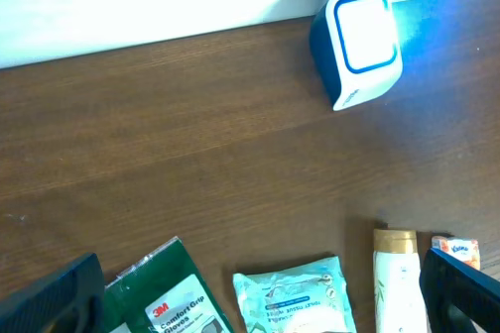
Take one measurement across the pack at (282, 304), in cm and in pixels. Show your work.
Actual span ≈ 12.0 cm
Edges: (241, 312), (346, 294)
Span in pixels = √((346 − 241)² + (312 − 294)²) = 107 px
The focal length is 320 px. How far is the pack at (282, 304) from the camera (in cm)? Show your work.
Distance from the camera = focal length × actual span / span in pixels = 320 × 12.0 / 107 = 35.9 cm
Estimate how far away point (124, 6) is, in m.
0.33
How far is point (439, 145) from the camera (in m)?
0.45
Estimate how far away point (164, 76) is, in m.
0.40
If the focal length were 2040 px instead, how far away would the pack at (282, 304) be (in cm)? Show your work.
Distance from the camera = focal length × actual span / span in pixels = 2040 × 12.0 / 107 = 228.8 cm
